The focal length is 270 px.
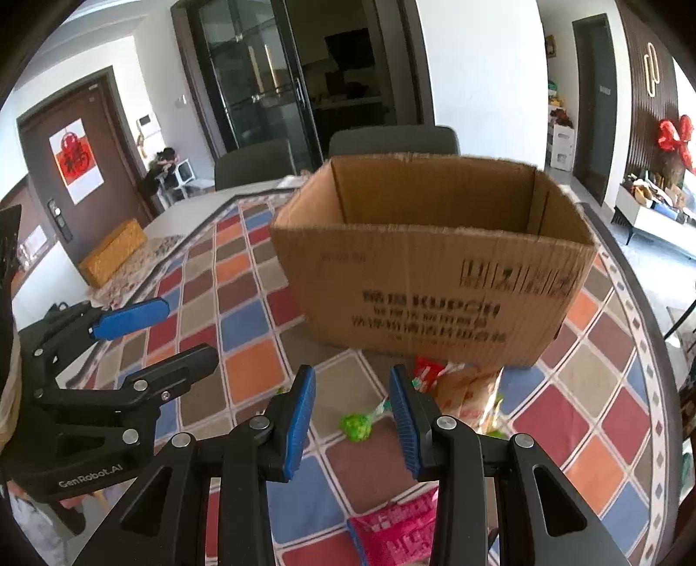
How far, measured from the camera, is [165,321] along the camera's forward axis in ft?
1.218

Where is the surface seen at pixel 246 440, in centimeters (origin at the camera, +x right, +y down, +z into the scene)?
(-2.9, 3.9, 6.3)

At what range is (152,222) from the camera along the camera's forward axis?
0.846m

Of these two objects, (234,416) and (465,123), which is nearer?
(234,416)

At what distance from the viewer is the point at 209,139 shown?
1.499 meters

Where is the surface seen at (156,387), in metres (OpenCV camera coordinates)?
(-0.087, 0.039, 0.091)

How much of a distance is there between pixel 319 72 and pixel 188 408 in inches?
152.24

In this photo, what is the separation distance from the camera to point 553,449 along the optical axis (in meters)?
0.157

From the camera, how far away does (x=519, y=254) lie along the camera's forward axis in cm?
13.2

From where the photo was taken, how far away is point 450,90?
92.0 cm

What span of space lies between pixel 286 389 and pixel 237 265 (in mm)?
271

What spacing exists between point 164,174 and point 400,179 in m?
2.194

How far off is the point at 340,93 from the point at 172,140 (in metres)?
2.246

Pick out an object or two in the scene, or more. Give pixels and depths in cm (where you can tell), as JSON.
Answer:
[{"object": "green lollipop", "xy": [357, 428], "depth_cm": 19.6}, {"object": "orange-brown bag", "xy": [468, 392], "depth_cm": 18.1}, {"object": "pink packet", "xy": [398, 529]}]

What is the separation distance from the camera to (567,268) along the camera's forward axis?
4.90 inches

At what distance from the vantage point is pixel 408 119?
1248 millimetres

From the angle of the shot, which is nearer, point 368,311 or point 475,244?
point 475,244
